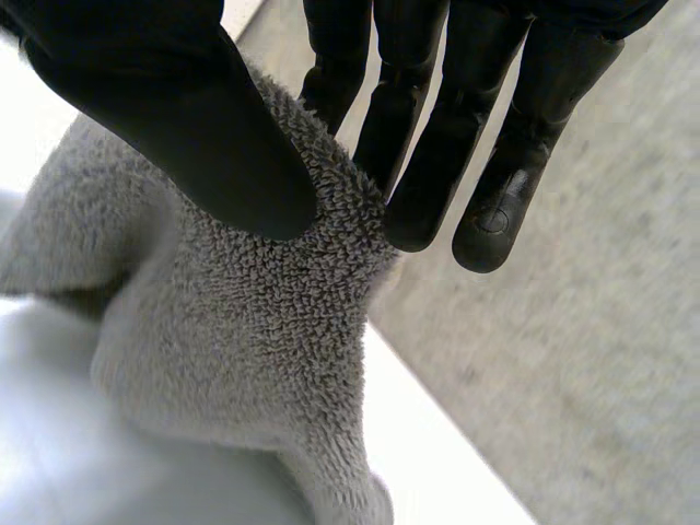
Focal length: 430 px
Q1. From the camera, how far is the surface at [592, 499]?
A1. 599 mm.

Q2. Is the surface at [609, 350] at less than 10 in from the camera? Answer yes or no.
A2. No.

